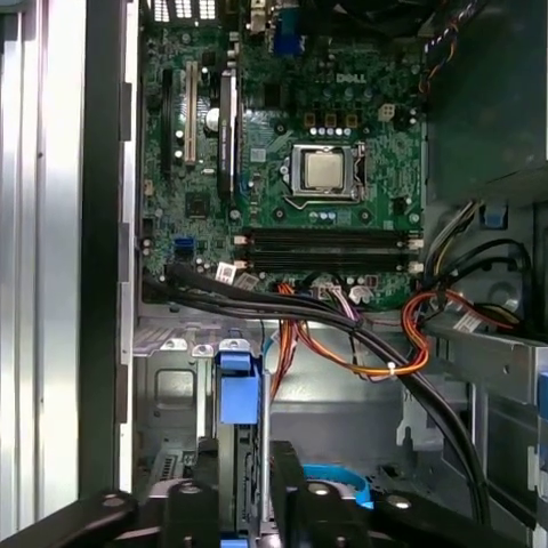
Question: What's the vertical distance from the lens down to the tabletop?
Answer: The camera is 0.408 metres above the tabletop.

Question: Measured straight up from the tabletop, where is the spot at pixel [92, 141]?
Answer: The spot at pixel [92, 141] is 0.173 metres above the tabletop.

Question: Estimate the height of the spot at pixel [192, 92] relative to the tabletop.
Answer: Relative to the tabletop, the height of the spot at pixel [192, 92] is 0.026 metres.

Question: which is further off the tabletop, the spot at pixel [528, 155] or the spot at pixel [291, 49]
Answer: The one that's higher is the spot at pixel [528, 155].

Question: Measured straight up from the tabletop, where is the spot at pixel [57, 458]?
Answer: Measured up from the tabletop, the spot at pixel [57, 458] is at 0.000 metres.

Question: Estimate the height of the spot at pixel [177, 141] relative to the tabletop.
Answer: Measured up from the tabletop, the spot at pixel [177, 141] is at 0.021 metres.

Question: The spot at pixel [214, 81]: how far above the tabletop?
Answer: Measured up from the tabletop, the spot at pixel [214, 81] is at 0.022 metres.

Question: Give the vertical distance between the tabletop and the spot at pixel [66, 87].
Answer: The spot at pixel [66, 87] is 0.000 metres above the tabletop.

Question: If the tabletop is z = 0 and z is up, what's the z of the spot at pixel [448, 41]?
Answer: Measured up from the tabletop, the spot at pixel [448, 41] is at 0.046 metres.

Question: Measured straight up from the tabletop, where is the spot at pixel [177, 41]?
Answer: Measured up from the tabletop, the spot at pixel [177, 41] is at 0.017 metres.

